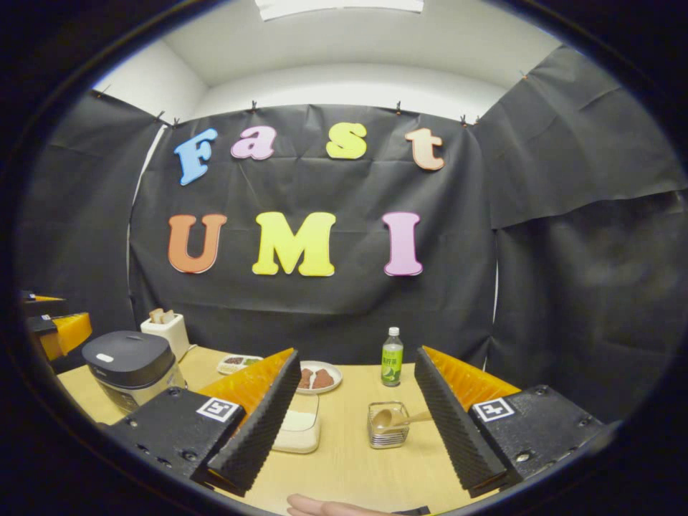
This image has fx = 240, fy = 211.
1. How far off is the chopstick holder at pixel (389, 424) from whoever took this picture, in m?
0.335 m
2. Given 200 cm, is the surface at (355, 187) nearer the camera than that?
yes
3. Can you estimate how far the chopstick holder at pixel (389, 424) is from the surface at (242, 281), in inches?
32.8 in
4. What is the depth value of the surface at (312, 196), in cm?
100.9 cm
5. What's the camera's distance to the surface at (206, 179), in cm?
92.8 cm
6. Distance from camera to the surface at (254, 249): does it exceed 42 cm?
yes
